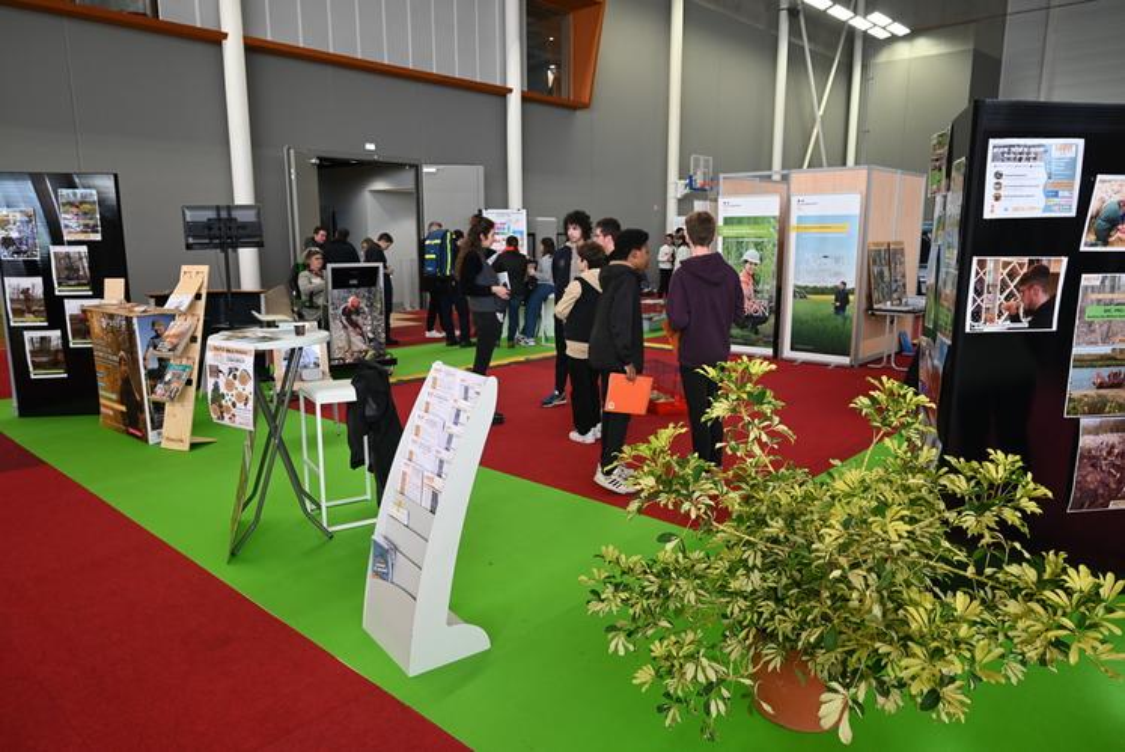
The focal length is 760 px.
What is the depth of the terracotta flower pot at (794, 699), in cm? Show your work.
Endpoints: (789, 656), (789, 730)
Real span ≈ 21.6 cm
Span in pixels = 730 - 656 = 74 px
Depth = focal length · real span / span in pixels = 760 · 21.6 / 74 = 221.8 cm
